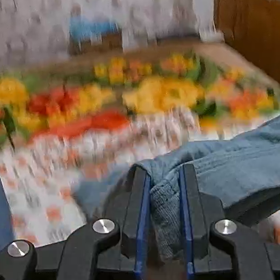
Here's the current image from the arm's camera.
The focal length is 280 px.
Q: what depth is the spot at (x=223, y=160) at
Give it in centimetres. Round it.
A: The spot at (x=223, y=160) sits about 13 cm away.
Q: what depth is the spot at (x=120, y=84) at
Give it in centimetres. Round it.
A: The spot at (x=120, y=84) sits about 112 cm away.
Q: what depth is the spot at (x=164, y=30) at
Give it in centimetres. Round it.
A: The spot at (x=164, y=30) sits about 201 cm away.
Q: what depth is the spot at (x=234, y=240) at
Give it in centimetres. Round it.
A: The spot at (x=234, y=240) sits about 7 cm away.
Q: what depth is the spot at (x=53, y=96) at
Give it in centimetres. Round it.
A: The spot at (x=53, y=96) sits about 105 cm away.
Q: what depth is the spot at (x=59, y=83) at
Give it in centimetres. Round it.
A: The spot at (x=59, y=83) sits about 114 cm away.
